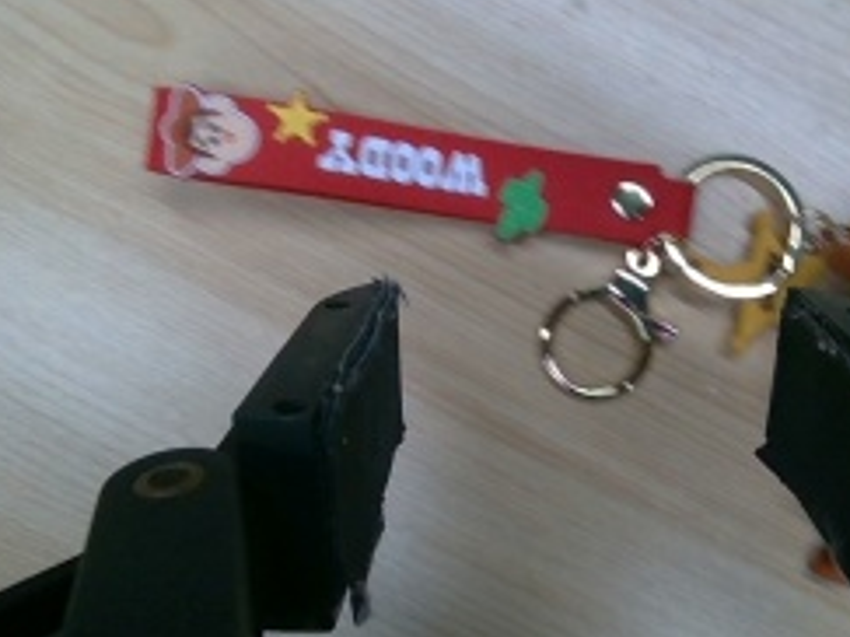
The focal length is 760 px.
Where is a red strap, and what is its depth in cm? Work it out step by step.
Location: (239, 141)
Edges: (154, 120), (690, 219)
Size in pixels = sqrt((690 - 154)^2 + (219 - 120)^2) = 545 px
Actual size: about 10.7 cm
Depth = focal length * actual size / size in pixels = 760 * 10.7 / 545 = 14.9 cm
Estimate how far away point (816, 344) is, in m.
0.09
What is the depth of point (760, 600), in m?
0.16
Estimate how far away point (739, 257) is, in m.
0.16
